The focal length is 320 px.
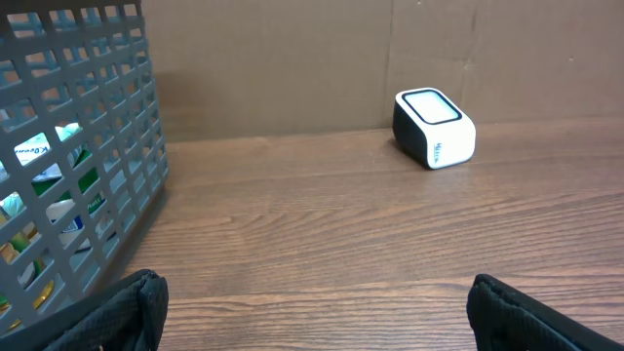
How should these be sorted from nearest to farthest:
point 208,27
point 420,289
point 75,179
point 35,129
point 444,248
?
1. point 35,129
2. point 75,179
3. point 420,289
4. point 444,248
5. point 208,27

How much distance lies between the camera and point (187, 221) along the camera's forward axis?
0.398m

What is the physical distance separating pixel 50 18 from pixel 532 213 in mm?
498

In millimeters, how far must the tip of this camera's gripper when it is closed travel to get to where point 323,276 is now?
227

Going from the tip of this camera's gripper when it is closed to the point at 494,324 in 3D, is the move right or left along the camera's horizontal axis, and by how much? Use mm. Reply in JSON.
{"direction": "right", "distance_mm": 49}

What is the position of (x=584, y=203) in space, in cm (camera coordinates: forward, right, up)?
(39.0, 33.8, -3.4)

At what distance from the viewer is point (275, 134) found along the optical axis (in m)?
0.629

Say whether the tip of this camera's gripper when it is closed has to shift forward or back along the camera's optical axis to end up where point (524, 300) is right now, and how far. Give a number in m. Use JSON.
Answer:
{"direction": "back", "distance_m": 0.022}

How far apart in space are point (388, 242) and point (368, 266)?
0.143 ft

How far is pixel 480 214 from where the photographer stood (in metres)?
0.383

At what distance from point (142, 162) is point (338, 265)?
241 millimetres

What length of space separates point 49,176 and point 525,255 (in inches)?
16.76

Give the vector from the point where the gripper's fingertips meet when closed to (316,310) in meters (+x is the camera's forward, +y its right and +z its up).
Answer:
(0.185, 0.004, -0.085)

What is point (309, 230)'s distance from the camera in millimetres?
374

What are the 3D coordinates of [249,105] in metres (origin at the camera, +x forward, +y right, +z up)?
(0.605, -0.122, 0.135)

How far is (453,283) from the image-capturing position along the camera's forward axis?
0.297 m

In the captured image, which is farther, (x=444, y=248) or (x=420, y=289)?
(x=444, y=248)

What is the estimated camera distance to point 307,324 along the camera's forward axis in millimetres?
268

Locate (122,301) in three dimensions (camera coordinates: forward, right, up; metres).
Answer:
(0.077, -0.047, -0.031)

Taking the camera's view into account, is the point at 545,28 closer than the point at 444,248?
No

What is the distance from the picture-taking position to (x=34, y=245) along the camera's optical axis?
199mm

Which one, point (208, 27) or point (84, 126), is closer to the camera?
point (84, 126)

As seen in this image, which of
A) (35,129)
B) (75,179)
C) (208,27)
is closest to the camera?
(35,129)

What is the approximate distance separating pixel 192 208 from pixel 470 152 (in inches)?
16.35

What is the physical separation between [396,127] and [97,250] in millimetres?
439

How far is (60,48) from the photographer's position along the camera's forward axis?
220 mm

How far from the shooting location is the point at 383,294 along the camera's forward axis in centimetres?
29.0
